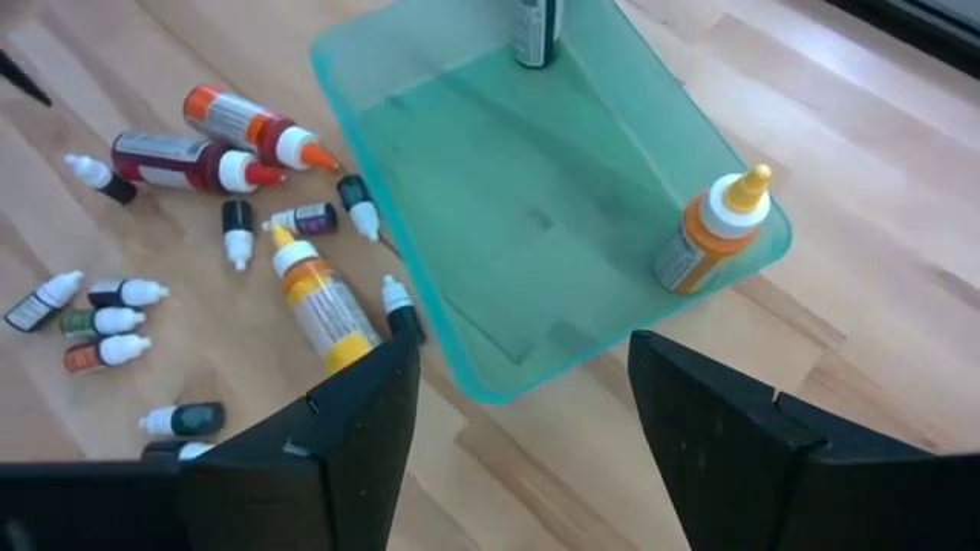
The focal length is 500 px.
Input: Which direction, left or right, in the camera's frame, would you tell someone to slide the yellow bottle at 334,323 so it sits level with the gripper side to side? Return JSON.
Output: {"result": "right"}
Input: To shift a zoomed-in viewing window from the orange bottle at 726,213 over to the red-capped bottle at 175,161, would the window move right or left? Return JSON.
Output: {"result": "left"}
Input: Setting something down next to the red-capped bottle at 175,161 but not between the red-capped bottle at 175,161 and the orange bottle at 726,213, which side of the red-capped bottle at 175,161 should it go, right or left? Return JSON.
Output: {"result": "left"}
